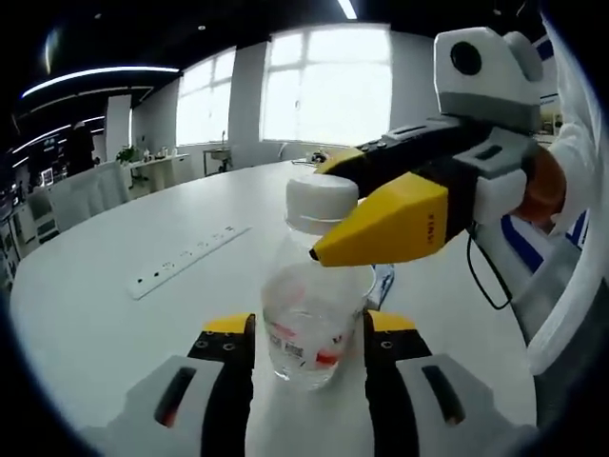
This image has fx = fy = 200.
closer: the point at x=353, y=100 or the blue-and-white packet located at x=383, y=280: blue-and-white packet located at x=383, y=280
depth to the white power strip located at x=186, y=259 (centimeters): 30.3
distance the point at x=196, y=228 to the white power strip located at x=186, y=259 (centimeters): 13.2
the point at x=245, y=300 observed depth (centimeters): 24.1
the point at x=196, y=228 z distance from camera (centimeters): 41.4
the point at x=170, y=113 distance from lens (centimeters): 321.8
distance from camera to the point at x=371, y=58 (centimeters): 168.7
camera-to-point at x=178, y=149 distance (centimeters): 339.9
